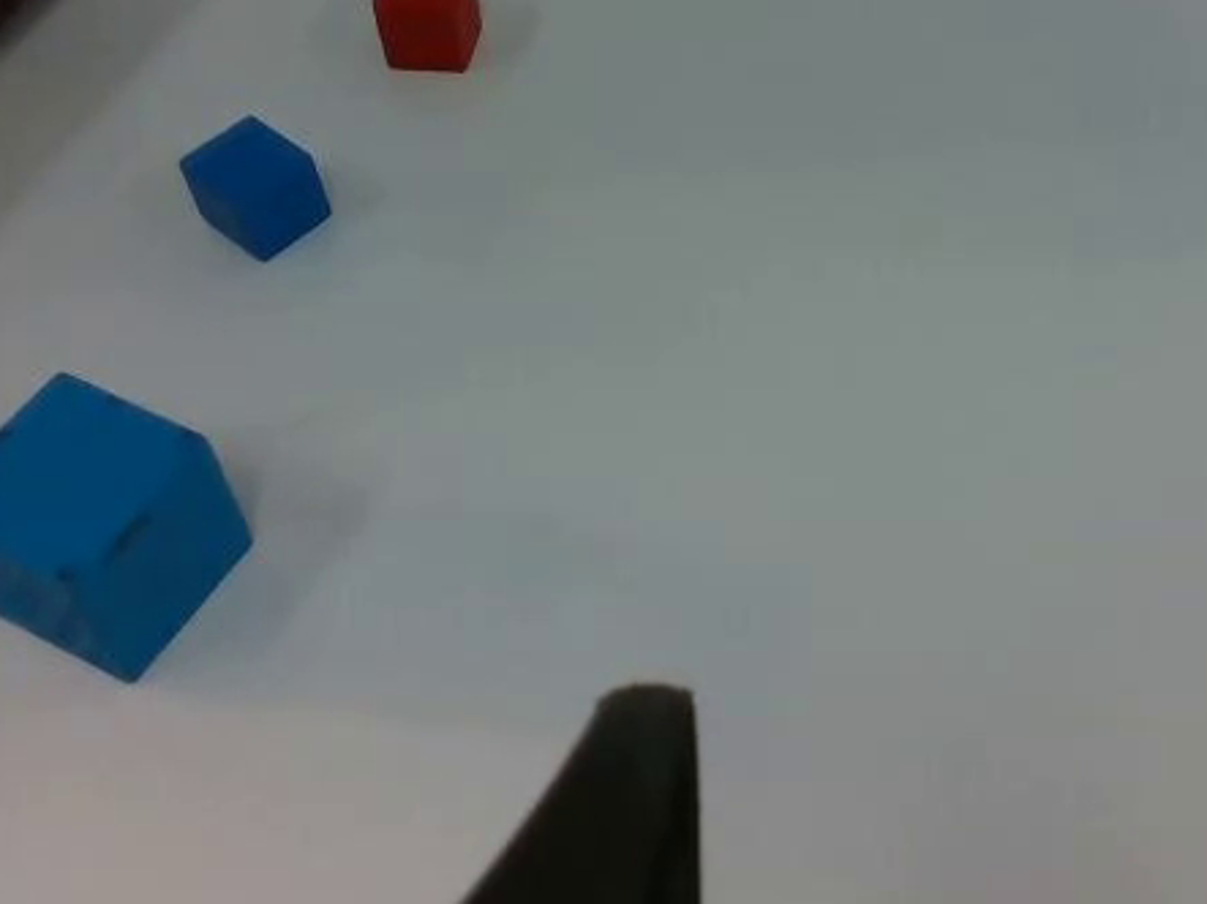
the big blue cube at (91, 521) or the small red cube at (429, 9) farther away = The small red cube.
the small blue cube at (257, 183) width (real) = 4.0 cm.
